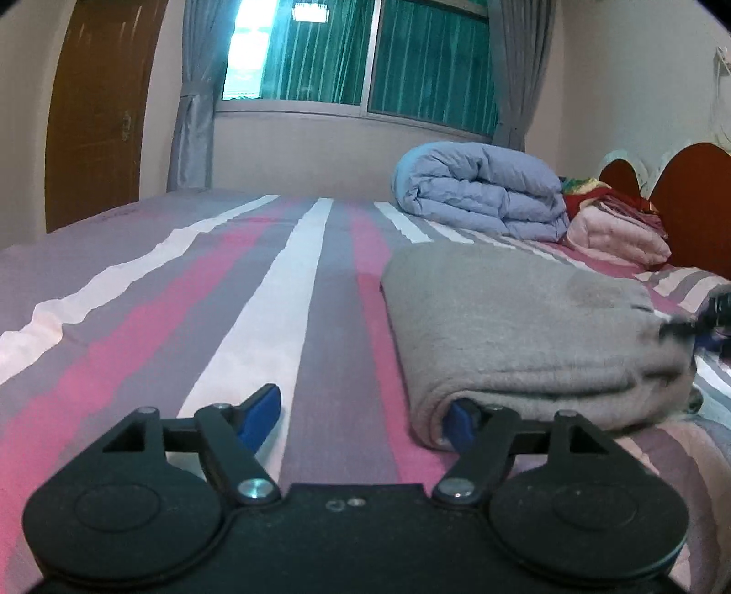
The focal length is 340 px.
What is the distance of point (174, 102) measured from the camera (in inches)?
52.08

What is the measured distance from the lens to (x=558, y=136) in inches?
63.31

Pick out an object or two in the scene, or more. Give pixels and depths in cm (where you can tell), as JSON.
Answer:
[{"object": "rolled blue quilt", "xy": [480, 197], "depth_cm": 88.0}, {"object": "grey pants", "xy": [512, 329]}]

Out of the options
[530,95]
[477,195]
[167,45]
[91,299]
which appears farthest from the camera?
[530,95]

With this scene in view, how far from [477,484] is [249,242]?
0.468 metres

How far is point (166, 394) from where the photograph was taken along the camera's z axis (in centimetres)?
15.7

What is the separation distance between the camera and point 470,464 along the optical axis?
0.068m

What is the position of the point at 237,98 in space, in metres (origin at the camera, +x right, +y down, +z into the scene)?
(-0.609, -1.057, 1.411)

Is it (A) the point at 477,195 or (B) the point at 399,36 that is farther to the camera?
(B) the point at 399,36

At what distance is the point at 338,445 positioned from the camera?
14.2 centimetres

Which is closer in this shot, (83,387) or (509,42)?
(83,387)

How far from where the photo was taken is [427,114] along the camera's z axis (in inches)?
62.48

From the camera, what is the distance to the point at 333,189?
1631 millimetres

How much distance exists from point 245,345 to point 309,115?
5.295 feet

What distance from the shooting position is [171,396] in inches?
6.15

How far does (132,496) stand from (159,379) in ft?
0.451

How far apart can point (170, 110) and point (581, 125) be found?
221.1cm

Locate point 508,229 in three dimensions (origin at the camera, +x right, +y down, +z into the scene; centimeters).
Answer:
(43.4, -22.5, 90.3)
